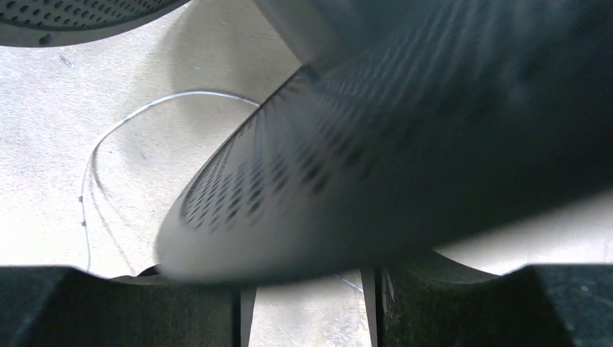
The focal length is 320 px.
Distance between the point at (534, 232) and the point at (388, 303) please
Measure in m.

0.243 metres.

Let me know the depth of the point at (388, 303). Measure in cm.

8.9 centimetres.

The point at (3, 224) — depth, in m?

0.153 metres.

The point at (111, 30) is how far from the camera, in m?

0.153 metres.

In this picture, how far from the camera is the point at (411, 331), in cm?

6.9 centimetres.

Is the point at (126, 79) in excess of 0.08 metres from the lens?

Yep.

